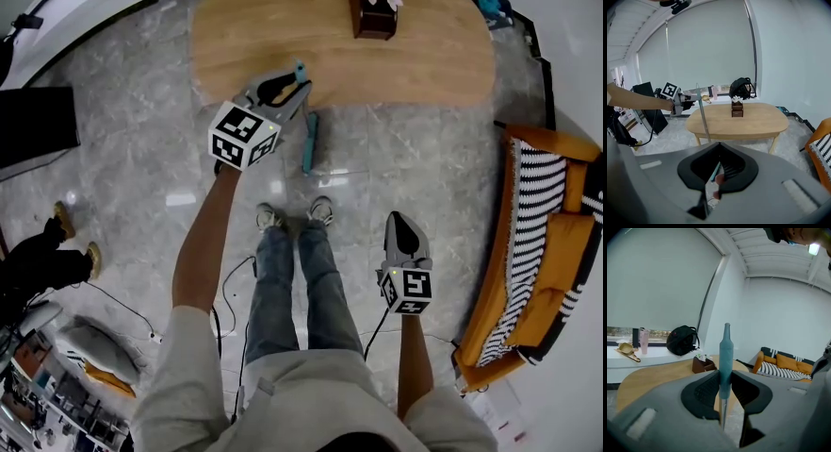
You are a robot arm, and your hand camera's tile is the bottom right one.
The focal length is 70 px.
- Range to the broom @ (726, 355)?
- 0.093 m
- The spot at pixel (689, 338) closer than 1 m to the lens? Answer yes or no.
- yes
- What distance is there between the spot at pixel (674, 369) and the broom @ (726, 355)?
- 0.487 m
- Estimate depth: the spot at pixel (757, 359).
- 0.949 m
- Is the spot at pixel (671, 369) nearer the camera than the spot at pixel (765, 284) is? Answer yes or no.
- yes
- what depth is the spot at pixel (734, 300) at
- 1.387 m
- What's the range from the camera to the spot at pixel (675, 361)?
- 0.733 m
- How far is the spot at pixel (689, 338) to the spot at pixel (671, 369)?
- 0.446 m
